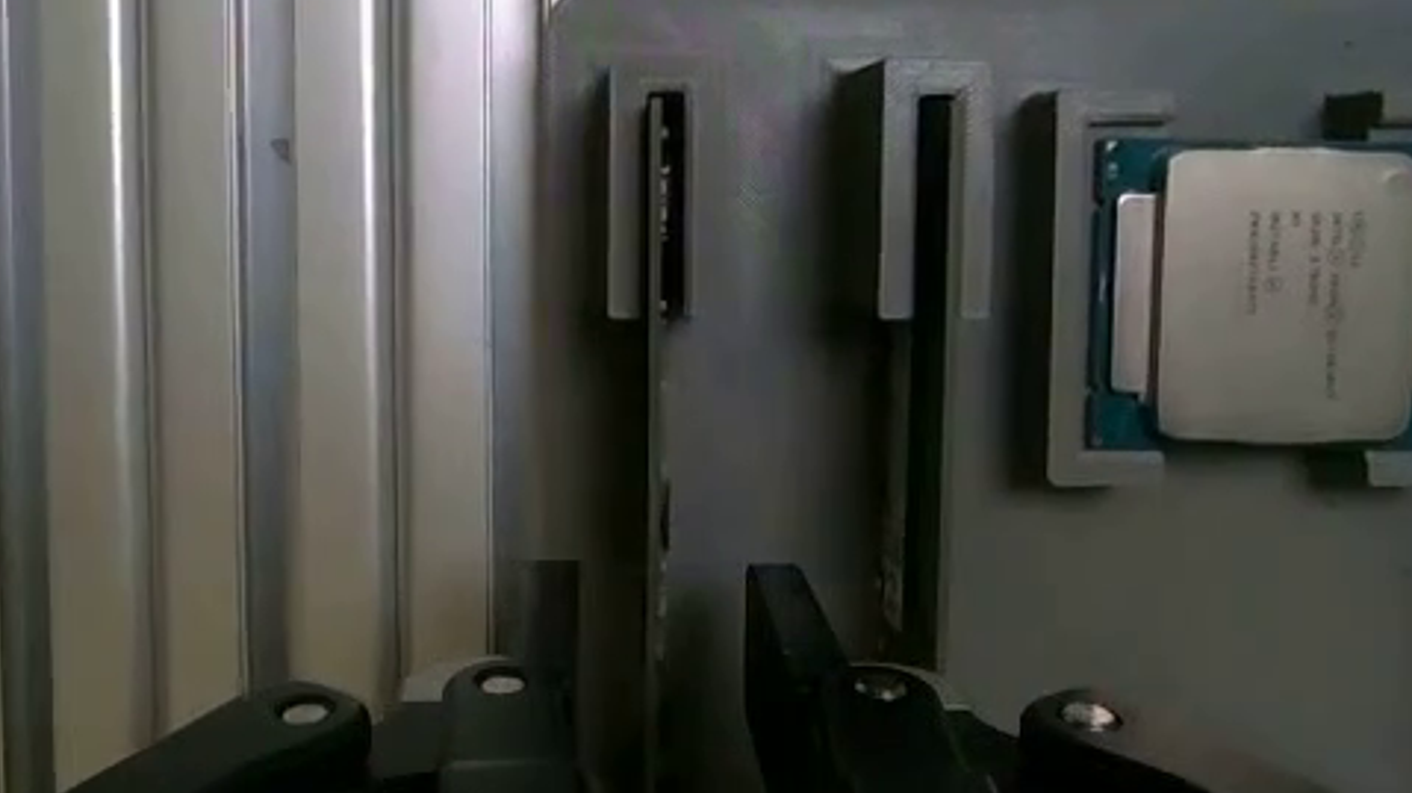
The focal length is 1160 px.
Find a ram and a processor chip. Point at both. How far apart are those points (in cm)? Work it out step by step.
Ram: at (658, 408), depth ≈ 16.1 cm
Processor chip: at (1280, 290), depth ≈ 16.5 cm
Offset in the image plane ≈ 9.1 cm
Depth offset = 16.5 - 16.1 = 0.4 cm
Straight-line distance = sqrt(offset in the image plane^2 + depth offset^2) = sqrt(9.1^2 + 0.4^2) = 9.1 cm
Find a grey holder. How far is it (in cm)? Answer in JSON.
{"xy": [779, 137], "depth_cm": 17.9}
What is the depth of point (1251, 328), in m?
0.165
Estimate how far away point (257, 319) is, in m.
0.189
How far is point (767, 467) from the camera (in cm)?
18.1
